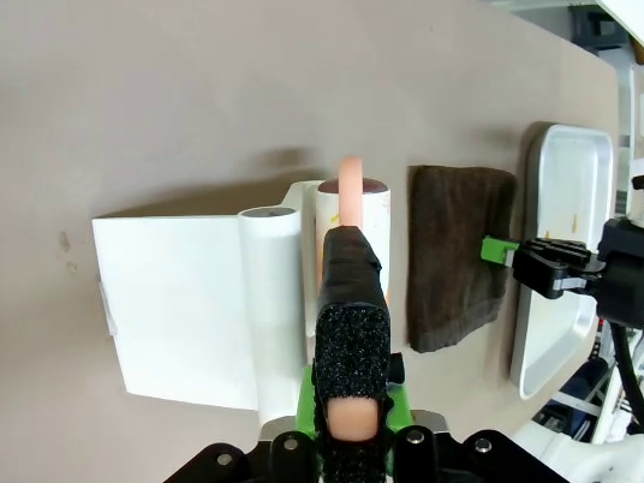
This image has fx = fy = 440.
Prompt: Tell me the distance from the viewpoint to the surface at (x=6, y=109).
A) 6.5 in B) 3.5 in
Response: A)

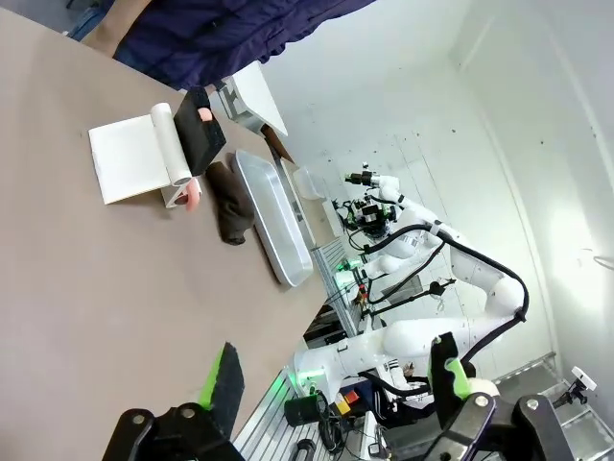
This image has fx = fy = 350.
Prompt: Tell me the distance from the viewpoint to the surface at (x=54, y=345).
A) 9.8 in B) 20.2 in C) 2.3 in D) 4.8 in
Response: A)

